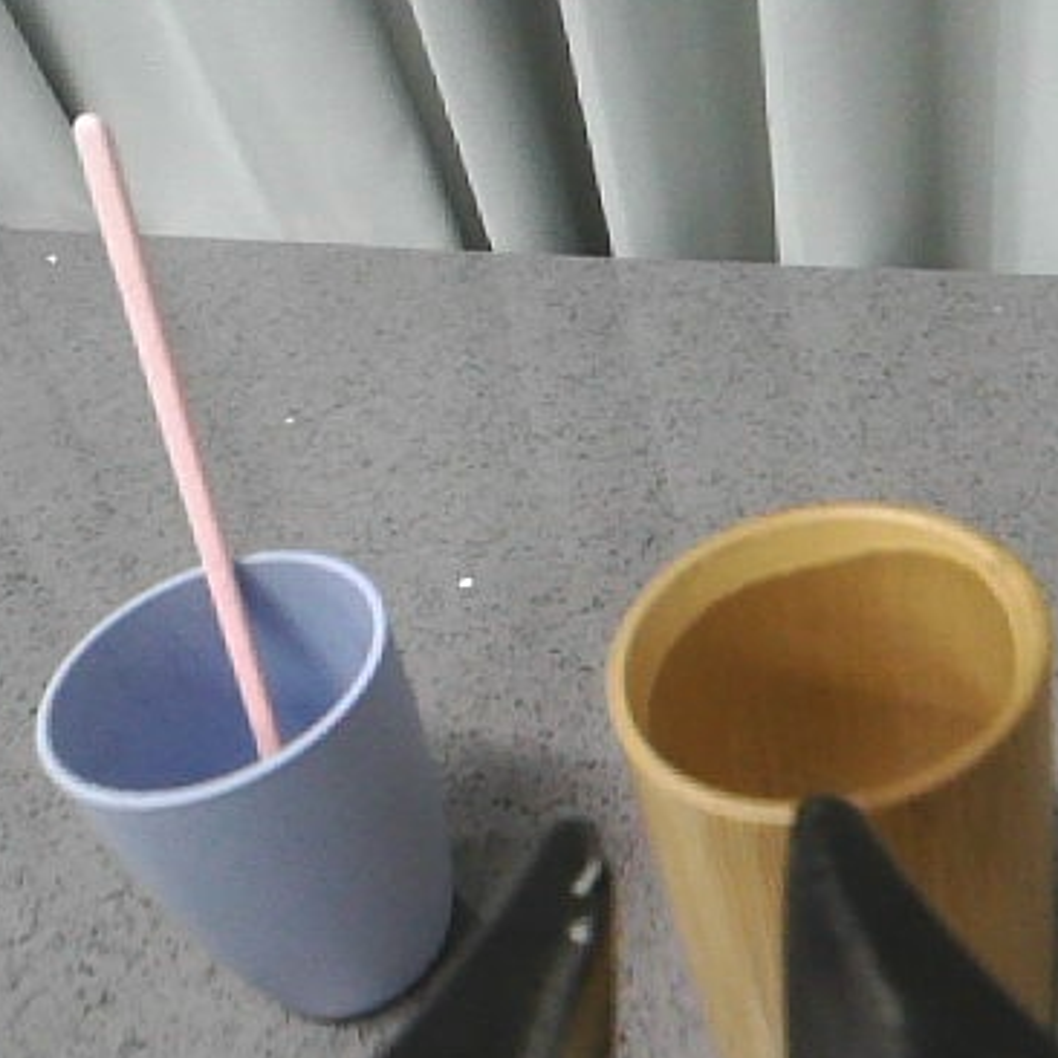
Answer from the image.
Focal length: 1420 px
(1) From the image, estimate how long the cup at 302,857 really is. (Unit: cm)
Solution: Maybe 11.5 cm.
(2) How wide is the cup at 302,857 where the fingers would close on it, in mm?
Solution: I'd say 68 mm.
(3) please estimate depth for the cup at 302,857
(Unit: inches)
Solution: 12.1 in or so.
